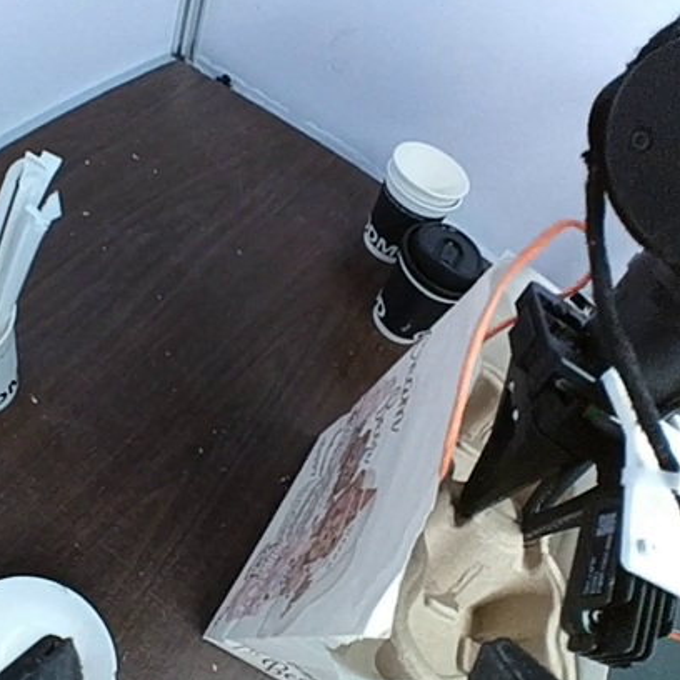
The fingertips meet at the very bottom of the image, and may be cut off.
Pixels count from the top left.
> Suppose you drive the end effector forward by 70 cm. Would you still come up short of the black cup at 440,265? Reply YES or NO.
NO.
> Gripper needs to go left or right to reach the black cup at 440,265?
My answer: right.
